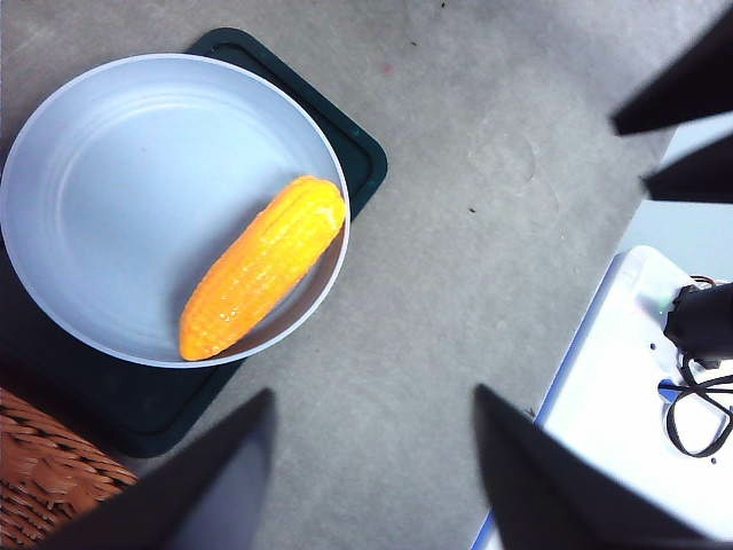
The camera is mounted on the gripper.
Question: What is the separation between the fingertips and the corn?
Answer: 19 cm

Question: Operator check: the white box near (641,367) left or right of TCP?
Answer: right

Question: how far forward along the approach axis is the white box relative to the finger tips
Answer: 28 cm

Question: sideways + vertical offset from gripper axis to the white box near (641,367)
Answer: right 22 cm, down 15 cm

